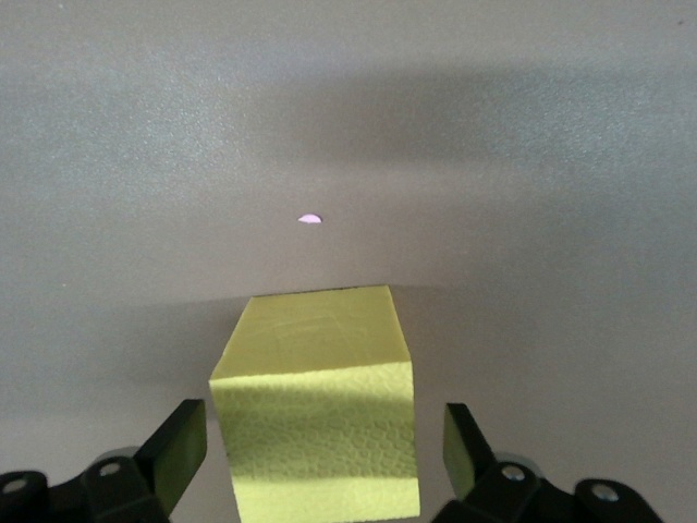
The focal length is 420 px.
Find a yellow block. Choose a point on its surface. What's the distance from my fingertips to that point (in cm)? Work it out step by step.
Where the fingertips would meet: at (325, 425), depth ≈ 16.4 cm
Yellow block: at (318, 428), depth ≈ 12.9 cm
Ahead = object depth - fingertip depth = 12.9 - 16.4 = -3.5 cm
Right of the fingertips ≈ 0.0 cm
Down from the fingertips ≈ -1.3 cm
Distance = √(ahead² + right² + down²) = √((-3.5)² + 0.0² + (-1.3)²) = 3.7 cm
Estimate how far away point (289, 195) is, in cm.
17.1
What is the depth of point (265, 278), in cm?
18.1
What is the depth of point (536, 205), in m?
0.175
